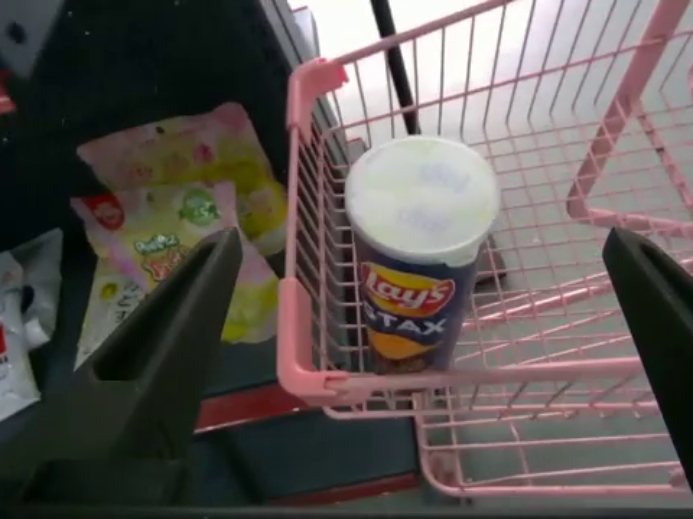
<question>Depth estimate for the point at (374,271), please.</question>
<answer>About 0.219 m.</answer>
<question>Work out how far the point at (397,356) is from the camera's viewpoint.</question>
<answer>About 0.293 m.</answer>
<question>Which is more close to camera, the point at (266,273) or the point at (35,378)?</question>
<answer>The point at (266,273).</answer>
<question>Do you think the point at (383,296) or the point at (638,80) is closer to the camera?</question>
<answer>The point at (383,296).</answer>
